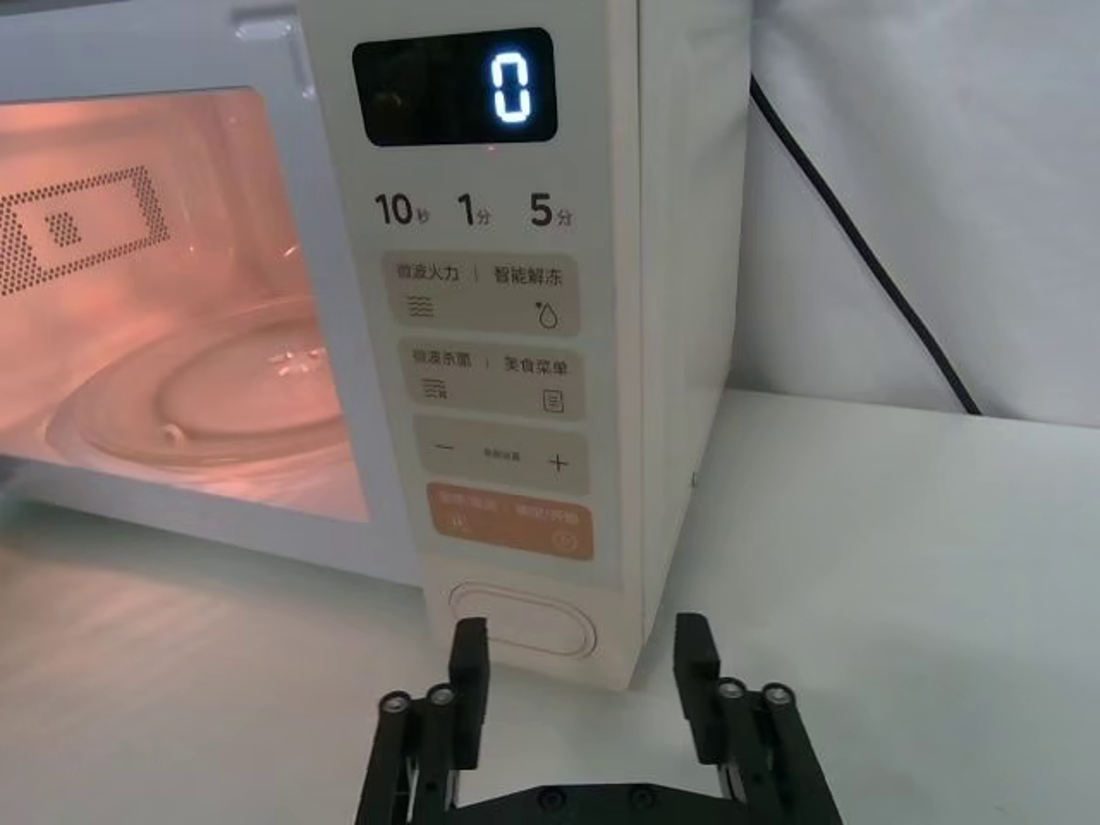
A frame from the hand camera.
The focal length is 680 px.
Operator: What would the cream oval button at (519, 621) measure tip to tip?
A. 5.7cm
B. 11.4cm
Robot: A. 5.7cm
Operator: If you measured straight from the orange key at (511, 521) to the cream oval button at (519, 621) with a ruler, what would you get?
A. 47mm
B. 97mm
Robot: A. 47mm
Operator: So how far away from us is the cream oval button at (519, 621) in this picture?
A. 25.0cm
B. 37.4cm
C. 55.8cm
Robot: A. 25.0cm
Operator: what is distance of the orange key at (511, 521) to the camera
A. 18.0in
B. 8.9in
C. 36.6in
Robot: B. 8.9in
